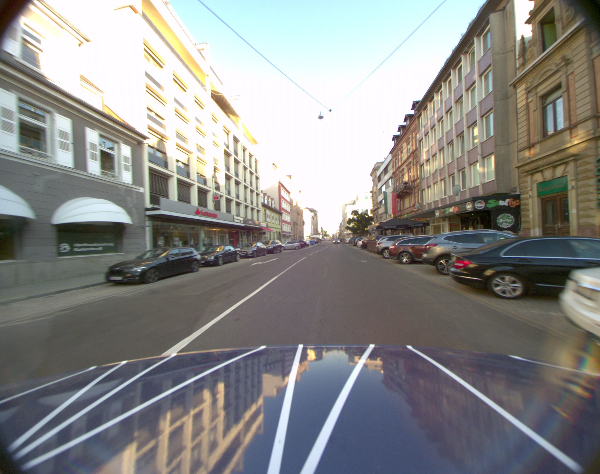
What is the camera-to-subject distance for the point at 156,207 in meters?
14.7

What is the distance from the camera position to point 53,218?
30.1 feet

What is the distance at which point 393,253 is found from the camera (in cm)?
1154

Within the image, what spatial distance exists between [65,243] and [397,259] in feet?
53.6

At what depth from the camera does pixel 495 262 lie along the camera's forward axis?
16.2 feet

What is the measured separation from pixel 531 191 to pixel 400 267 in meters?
8.60

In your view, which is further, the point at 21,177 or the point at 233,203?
the point at 233,203

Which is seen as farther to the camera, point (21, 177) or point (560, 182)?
point (560, 182)

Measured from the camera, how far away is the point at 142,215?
1356 cm

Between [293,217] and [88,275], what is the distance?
57.7 metres

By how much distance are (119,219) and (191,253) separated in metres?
3.88

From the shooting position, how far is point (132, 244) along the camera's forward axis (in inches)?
504

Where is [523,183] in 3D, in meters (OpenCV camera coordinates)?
(12.77, -3.19, 12.10)

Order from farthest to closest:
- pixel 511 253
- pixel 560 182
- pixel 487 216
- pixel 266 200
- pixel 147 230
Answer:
pixel 266 200, pixel 487 216, pixel 147 230, pixel 560 182, pixel 511 253

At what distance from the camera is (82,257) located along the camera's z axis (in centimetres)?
1049

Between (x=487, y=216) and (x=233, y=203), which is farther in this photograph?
(x=233, y=203)

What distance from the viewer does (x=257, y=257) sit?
20.1m

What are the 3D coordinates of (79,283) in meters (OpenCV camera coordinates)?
(-9.20, 1.84, 8.73)

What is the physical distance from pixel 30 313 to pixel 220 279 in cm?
525

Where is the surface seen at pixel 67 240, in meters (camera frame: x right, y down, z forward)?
(-10.94, 0.04, 9.88)

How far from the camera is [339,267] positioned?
1180 cm

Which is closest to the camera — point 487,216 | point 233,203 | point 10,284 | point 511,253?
point 511,253

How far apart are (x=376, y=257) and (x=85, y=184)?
59.6ft
